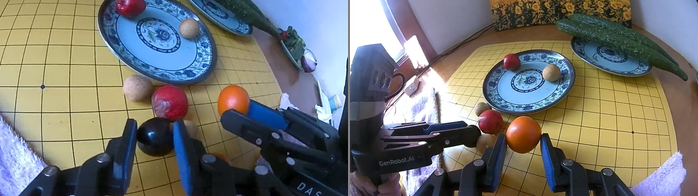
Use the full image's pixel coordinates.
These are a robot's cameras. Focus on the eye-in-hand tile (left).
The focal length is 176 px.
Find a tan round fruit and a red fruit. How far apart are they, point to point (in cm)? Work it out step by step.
Tan round fruit: at (136, 88), depth ≈ 13.5 cm
Red fruit: at (170, 103), depth ≈ 13.4 cm
Offset across the image ≈ 2.8 cm
Depth offset = 13.5 − 13.4 = 0.1 cm
Total distance = √(offset across the image² + depth offset²) = √(2.8² + 0.1²) = 2.8 cm
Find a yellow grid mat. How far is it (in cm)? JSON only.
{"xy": [46, 44], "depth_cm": 14.3}
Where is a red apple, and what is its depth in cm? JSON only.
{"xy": [130, 4], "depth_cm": 17.6}
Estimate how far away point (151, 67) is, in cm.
17.0
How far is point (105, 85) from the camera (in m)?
0.15
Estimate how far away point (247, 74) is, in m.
0.24
